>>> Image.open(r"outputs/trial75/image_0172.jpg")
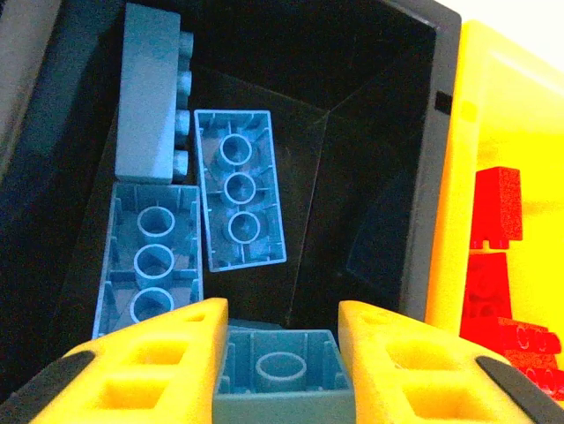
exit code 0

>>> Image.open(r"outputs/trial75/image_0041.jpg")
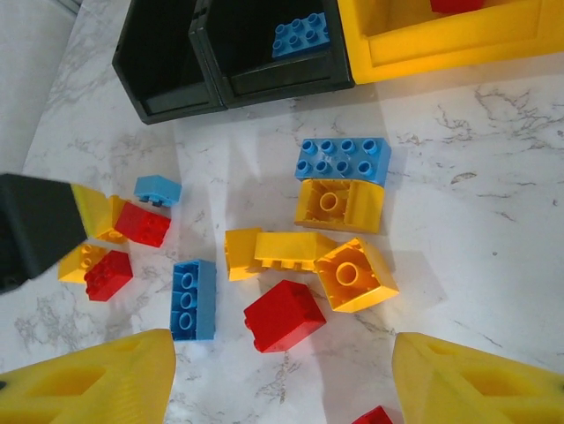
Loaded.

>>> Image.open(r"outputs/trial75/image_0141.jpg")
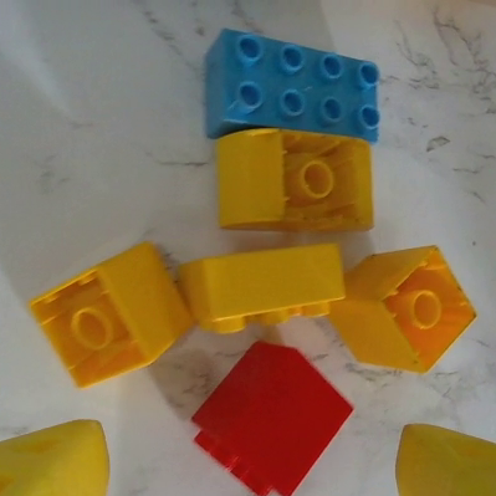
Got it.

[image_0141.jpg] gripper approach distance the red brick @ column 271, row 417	1.8 in
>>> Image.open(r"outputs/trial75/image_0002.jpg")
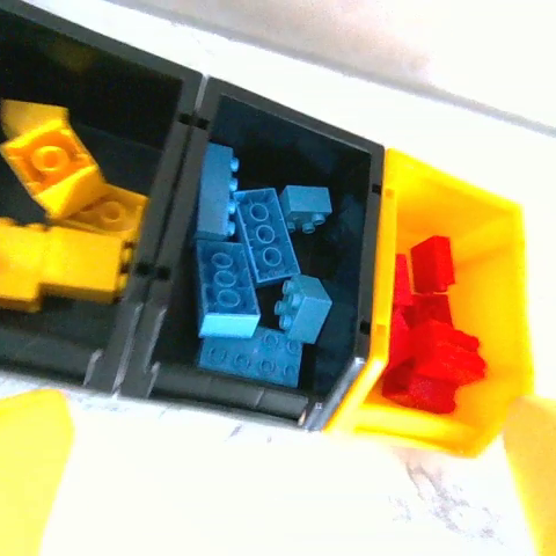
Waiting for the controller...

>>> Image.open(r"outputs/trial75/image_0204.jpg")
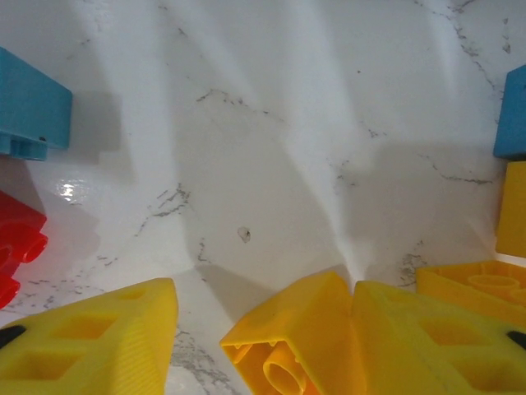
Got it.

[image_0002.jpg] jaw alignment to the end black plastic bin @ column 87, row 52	left 4.3 in and up 2.3 in
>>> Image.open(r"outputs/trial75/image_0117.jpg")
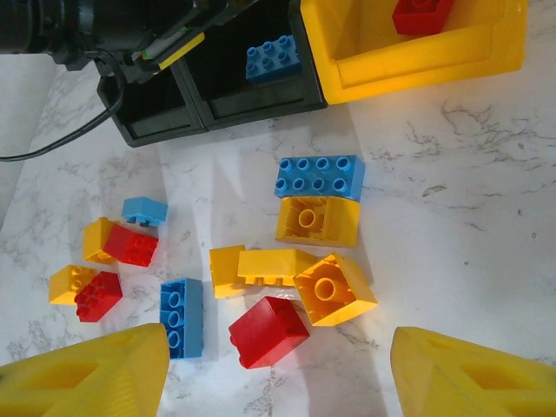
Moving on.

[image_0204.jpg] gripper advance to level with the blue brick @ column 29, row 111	0.5 in
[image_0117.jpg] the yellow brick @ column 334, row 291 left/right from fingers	right 1.2 in
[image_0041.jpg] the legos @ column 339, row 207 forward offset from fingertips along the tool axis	5.7 in
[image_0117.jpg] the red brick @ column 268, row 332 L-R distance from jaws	left 0.3 in
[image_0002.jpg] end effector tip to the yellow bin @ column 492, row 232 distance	11.4 in
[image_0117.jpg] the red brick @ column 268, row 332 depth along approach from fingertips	3.9 in
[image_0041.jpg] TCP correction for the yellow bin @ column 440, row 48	right 3.7 in and up 3.0 in
